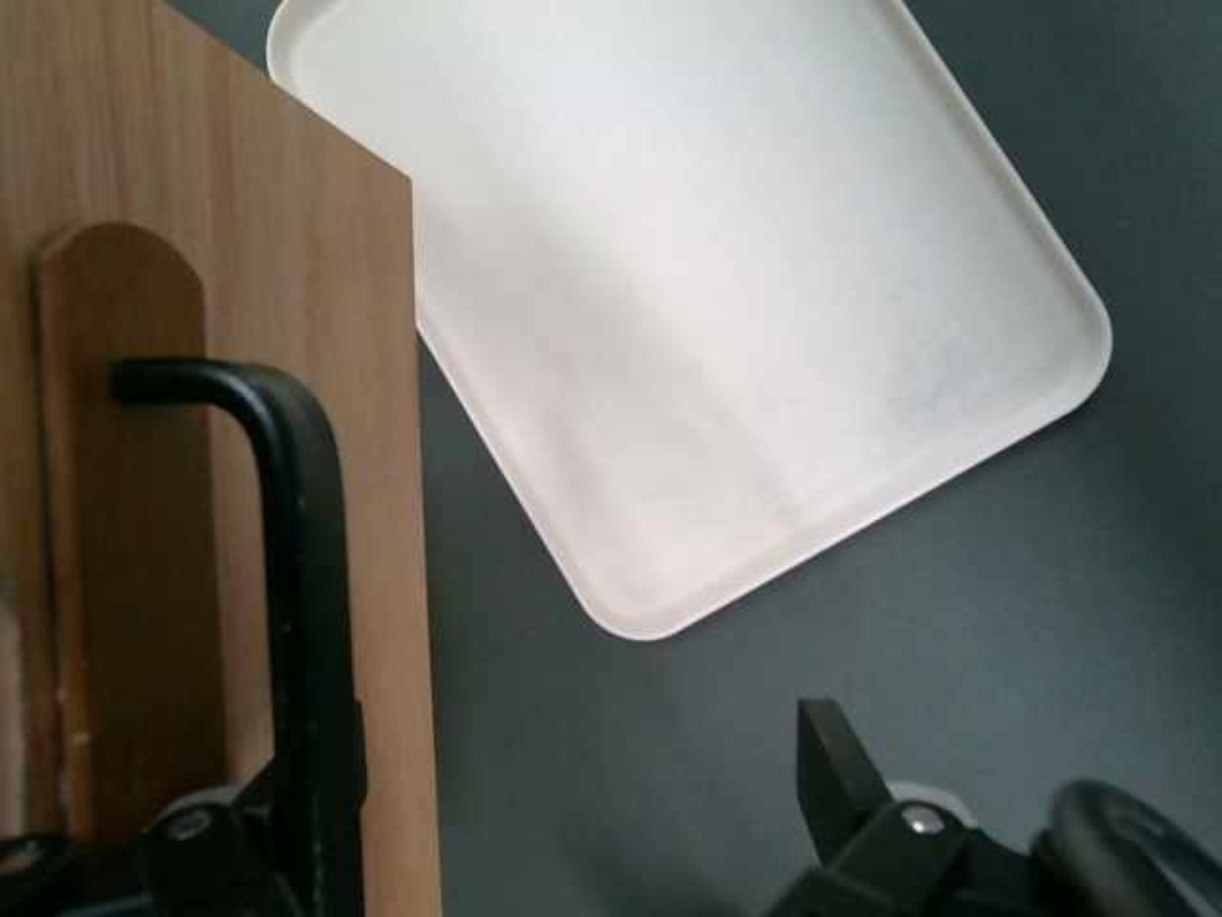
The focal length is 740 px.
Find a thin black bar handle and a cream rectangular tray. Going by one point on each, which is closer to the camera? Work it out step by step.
Thin black bar handle: at (319, 763), depth ≈ 11.0 cm
Cream rectangular tray: at (745, 285), depth ≈ 34.8 cm
Depths: 11.0 < 34.8
Answer: thin black bar handle
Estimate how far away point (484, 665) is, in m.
0.39
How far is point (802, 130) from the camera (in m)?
0.34
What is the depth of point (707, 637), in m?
0.37
